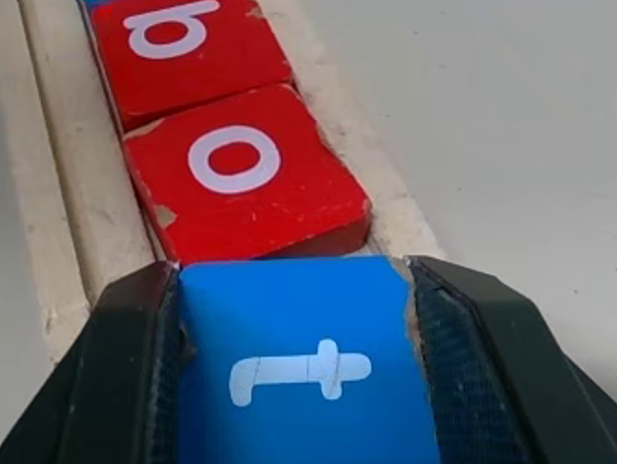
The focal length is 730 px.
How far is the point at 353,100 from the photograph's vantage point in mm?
135

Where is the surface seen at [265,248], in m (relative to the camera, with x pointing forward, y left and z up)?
(0.103, 0.006, -0.002)

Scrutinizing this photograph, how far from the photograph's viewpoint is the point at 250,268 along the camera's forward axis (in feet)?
0.317

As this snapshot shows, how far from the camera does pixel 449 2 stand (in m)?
0.153

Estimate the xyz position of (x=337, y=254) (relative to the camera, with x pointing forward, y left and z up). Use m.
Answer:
(0.112, -0.004, -0.003)

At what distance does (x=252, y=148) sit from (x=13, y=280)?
43mm

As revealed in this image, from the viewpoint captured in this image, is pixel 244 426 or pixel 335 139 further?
pixel 335 139

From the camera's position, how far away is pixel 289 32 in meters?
0.142

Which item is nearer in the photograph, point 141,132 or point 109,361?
point 109,361

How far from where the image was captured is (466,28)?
0.491 feet

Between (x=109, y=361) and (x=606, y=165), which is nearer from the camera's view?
(x=109, y=361)

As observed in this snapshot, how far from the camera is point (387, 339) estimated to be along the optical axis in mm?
94

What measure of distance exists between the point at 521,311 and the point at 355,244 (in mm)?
35

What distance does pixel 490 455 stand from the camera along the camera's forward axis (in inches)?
2.84

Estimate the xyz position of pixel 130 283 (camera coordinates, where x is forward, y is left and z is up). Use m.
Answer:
(0.089, 0.022, -0.006)

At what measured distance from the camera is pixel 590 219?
4.97 inches

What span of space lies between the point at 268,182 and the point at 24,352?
0.044m

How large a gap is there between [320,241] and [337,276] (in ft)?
0.036

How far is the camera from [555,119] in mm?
138

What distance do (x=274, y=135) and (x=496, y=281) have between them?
4.1 cm
